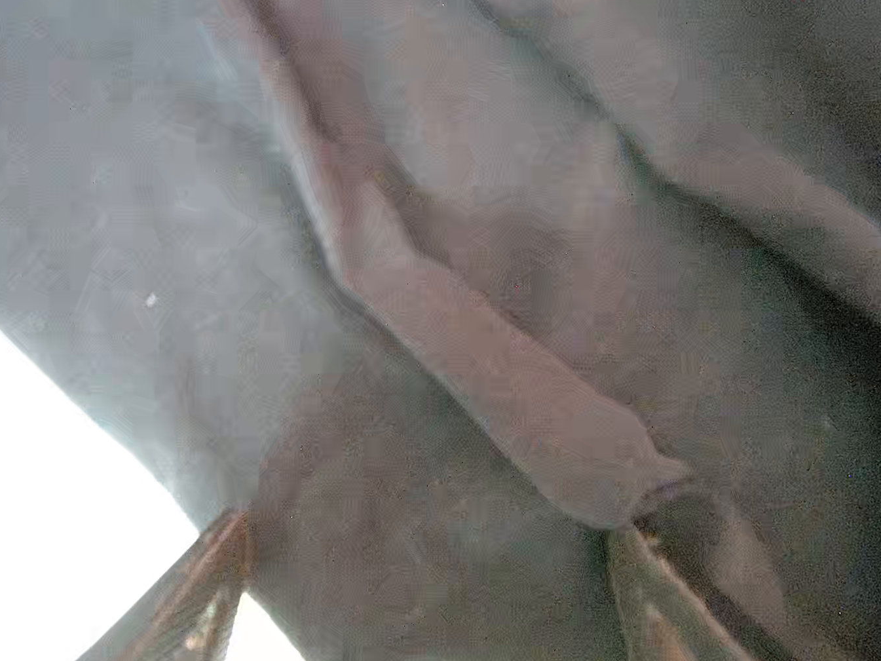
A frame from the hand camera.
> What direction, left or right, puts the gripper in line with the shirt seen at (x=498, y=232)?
right
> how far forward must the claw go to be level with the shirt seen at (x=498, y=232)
2.9 cm
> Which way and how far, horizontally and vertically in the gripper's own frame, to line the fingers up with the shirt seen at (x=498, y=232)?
right by 1.8 cm, up by 5.3 cm
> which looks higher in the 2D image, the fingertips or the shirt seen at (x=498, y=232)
the shirt seen at (x=498, y=232)
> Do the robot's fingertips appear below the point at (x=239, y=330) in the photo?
yes
